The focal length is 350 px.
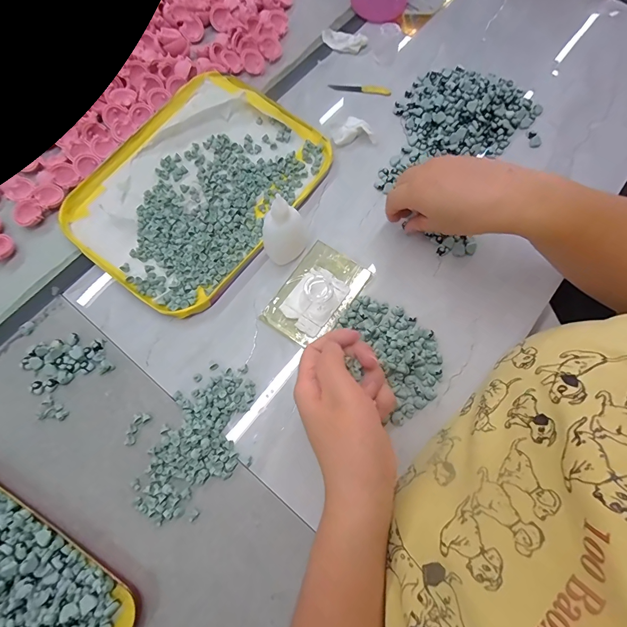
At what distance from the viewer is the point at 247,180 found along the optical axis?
395 millimetres

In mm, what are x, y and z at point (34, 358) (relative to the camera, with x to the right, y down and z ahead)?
(-270, 43, 336)

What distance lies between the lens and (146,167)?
40.0 cm

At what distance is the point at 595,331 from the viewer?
23.8 centimetres

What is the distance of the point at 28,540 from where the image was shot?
0.915 ft

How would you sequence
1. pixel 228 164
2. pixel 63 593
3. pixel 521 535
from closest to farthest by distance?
pixel 521 535, pixel 63 593, pixel 228 164

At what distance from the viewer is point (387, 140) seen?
16.76 inches

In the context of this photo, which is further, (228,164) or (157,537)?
(228,164)

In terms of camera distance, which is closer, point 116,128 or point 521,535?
point 521,535

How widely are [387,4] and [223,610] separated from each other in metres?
0.708

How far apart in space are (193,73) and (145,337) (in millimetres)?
343

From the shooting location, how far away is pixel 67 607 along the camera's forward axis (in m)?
0.265

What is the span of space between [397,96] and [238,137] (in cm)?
21.5

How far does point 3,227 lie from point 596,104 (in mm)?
718

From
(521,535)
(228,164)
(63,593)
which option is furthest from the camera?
(228,164)

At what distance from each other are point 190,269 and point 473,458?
0.304m

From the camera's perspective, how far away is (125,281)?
36.1cm

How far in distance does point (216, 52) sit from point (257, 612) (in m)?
0.605

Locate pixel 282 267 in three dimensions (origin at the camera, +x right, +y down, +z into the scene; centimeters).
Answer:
(-3.3, -5.0, 37.0)

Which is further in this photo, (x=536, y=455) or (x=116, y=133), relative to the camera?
(x=116, y=133)

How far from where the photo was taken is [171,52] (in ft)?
1.464

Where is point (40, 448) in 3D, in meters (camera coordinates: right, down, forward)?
(-0.249, 0.123, 0.316)

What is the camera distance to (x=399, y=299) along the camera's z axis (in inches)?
14.32
